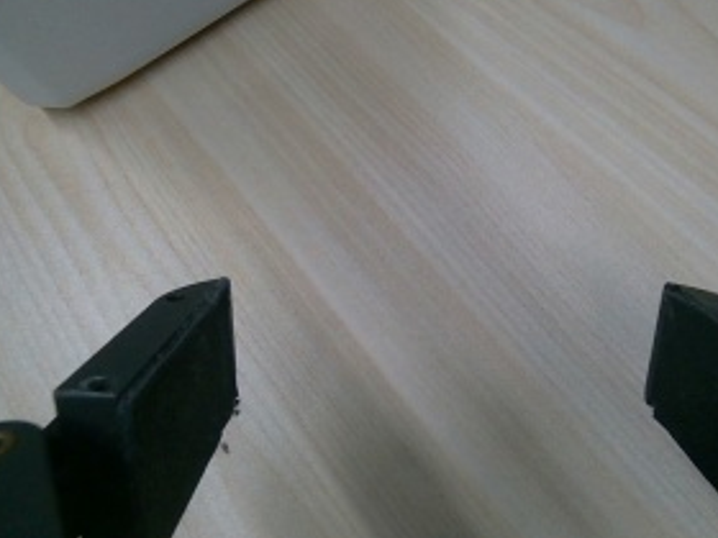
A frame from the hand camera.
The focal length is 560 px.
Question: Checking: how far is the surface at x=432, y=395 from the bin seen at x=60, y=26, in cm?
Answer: Around 13.3cm, point to point.

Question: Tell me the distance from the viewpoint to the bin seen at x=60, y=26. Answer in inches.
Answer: That's 5.7in.

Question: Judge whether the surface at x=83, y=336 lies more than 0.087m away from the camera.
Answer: Yes.

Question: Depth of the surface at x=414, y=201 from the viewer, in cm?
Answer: Looks like 15.6cm.

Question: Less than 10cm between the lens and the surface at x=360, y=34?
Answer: No.

